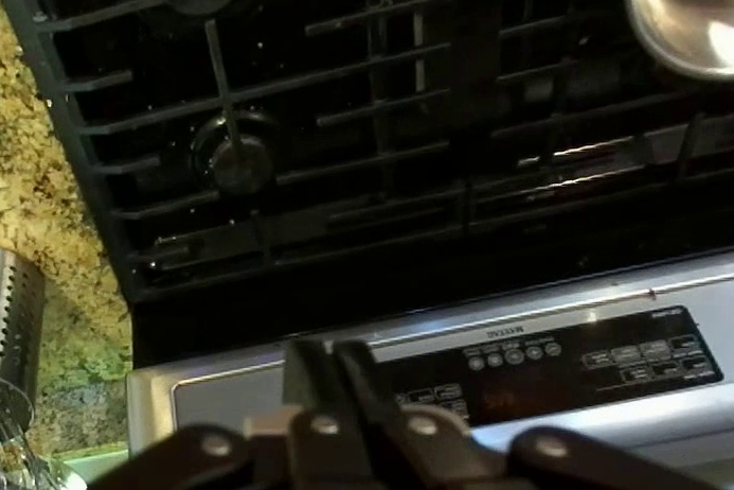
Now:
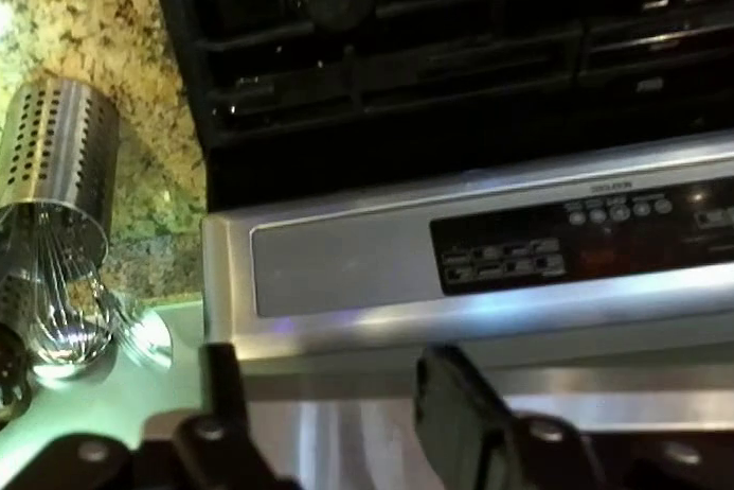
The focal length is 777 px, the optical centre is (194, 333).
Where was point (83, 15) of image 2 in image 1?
[3, 191]
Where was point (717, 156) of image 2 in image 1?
[597, 299]
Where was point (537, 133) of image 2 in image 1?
[436, 279]
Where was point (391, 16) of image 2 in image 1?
[290, 182]
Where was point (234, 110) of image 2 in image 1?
[155, 266]
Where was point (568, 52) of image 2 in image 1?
[456, 206]
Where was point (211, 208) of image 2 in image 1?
[136, 362]
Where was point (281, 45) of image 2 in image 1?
[192, 209]
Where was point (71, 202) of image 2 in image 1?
out of view
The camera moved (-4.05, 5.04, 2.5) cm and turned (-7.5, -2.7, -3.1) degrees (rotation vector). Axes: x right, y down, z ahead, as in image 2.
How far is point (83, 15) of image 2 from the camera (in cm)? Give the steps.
Same point in image 1: (3, 191)
Lens distortion: small
Without the rotation = (3, 191) rotated by (7.5, 2.7, 3.1) degrees = (47, 75)
Disparity in y = 75 - 15 = 60 px
Pixels from centre = 75 - 333 = -258 px
Depth = (focal length * move down - pixels from centre * move ahead) / disparity = (777 * 5.04 - (-258) * 2.5) / 60 = (3916.08 - (-645)) / 60 = 4561.08 / 60 = 76.0 cm
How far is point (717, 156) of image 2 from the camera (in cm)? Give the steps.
Same point in image 1: (597, 299)
Lens distortion: small
Without the rotation = (597, 299) rotated by (7.5, 2.7, 3.1) degrees = (654, 218)
Disparity in x = 654 - 717 = -63 px
Pixels from centre = 654 - 194 = 460 px
Depth = (focal length * move right - pixels from centre * move ahead) / disparity = (777 * (-4.05) - 460 * 2.5) / (-63) = (-3146.85 - 1150) / (-63) = -4296.85 / (-63) = 68.2 cm
